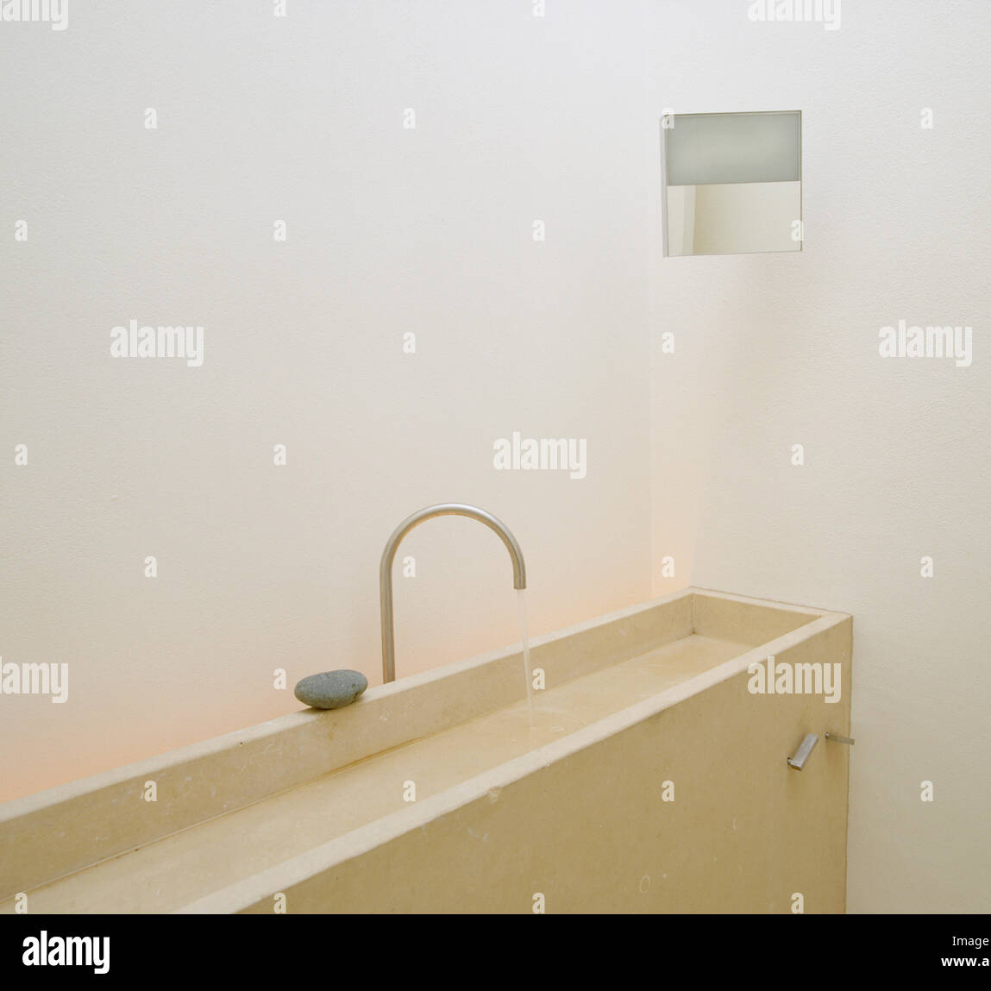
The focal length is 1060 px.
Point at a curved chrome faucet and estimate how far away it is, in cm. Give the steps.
Position in the image: (392, 554)
Edge pixels: (381, 619), (491, 513)
Apparent span = sqrt((491 - 381)^2 + (619 - 513)^2) = 153 px
Real span: about 22.4 cm
Depth = focal length * real span / apparent span = 1060 * 22.4 / 153 = 155.2 cm
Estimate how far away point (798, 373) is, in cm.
190.4
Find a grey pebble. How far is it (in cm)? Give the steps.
Position in the image: (330, 688)
Edge pixels: (294, 694), (367, 683)
Apparent span = sqrt((367 - 294)^2 + (694 - 683)^2) = 74 px
Real span: about 10.1 cm
Depth = focal length * real span / apparent span = 1060 * 10.1 / 74 = 144.7 cm
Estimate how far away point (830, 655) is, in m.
1.798
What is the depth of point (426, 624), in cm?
176.0
